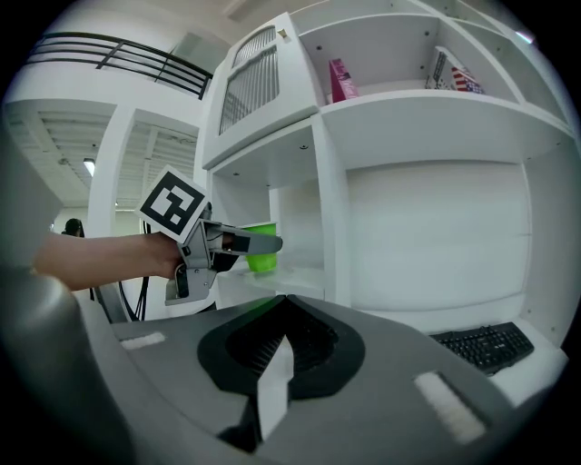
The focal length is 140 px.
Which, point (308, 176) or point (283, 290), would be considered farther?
point (308, 176)

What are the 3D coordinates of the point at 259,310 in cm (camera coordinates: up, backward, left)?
(-5.4, -8.3, 2.0)

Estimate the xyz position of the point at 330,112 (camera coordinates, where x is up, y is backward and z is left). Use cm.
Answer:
(16.4, -15.4, -5.9)

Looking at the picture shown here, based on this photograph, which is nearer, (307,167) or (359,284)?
(307,167)

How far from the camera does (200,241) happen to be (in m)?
0.135

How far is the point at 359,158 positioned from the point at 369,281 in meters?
0.351

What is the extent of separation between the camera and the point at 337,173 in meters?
0.206

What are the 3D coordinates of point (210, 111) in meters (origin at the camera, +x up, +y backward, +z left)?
(0.338, -0.288, 0.226)

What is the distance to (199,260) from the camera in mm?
135

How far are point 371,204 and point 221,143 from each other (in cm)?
42.0

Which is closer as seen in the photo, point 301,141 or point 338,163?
point 301,141

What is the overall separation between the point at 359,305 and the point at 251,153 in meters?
0.514

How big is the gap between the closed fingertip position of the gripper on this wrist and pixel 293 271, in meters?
0.160

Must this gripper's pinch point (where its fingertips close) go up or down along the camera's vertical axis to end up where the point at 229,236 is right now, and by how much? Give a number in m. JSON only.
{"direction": "up", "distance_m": 0.044}

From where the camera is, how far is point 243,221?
14.74 inches

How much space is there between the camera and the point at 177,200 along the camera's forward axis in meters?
0.118

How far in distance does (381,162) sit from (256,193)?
37.0 centimetres

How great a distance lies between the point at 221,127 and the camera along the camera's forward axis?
264 millimetres

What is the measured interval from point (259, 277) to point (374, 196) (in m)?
0.374

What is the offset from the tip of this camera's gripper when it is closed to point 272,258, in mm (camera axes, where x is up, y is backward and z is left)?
(6, -110, 19)

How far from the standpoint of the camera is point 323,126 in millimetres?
163

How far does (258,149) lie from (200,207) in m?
0.156

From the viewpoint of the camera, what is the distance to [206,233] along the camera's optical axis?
0.487 ft

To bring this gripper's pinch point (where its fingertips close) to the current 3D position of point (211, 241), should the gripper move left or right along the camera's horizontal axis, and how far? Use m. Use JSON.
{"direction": "left", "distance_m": 0.086}

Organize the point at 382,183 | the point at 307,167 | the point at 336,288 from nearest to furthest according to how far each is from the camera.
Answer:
the point at 336,288 → the point at 307,167 → the point at 382,183

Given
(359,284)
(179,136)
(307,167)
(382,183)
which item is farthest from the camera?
(179,136)

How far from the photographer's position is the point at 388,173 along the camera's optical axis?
330mm
